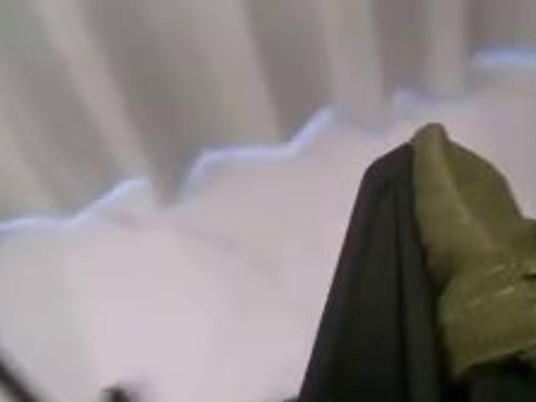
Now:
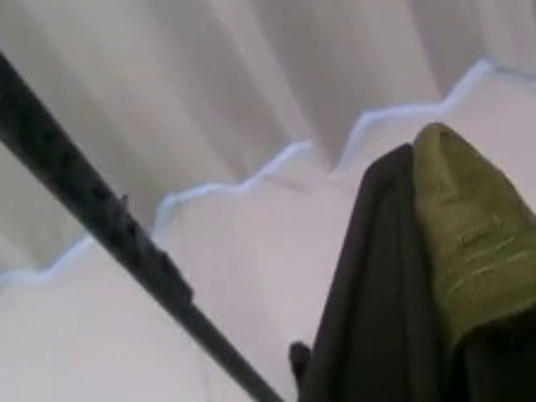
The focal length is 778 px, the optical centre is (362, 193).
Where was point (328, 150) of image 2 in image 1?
[165, 188]
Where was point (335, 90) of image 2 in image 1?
[176, 126]
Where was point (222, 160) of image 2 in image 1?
[49, 191]
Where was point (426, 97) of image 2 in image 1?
[270, 140]
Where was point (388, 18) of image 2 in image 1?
[235, 58]
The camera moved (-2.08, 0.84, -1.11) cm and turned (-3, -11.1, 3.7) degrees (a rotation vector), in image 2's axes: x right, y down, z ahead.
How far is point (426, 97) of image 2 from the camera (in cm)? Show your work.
In image 1: (270, 140)
Lens distortion: small
Corrected for the turn = (270, 140) rotated by (3, 11.1, -3.7) degrees = (417, 100)
Shift in x = 417 - 426 = -9 px, too small to triangulate
Depth by eye ~ 146.1 cm
